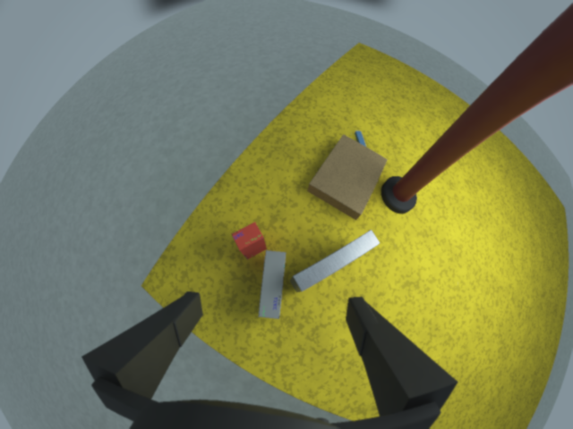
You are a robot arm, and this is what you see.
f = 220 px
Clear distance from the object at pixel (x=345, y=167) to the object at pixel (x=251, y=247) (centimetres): 13.9
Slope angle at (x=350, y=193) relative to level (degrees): 0
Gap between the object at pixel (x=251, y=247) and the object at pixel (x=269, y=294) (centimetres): 1.6
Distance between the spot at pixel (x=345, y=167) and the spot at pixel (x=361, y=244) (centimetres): 19.4
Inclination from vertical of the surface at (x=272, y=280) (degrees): 90
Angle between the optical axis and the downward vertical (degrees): 21
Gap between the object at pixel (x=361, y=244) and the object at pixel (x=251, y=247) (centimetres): 7.4
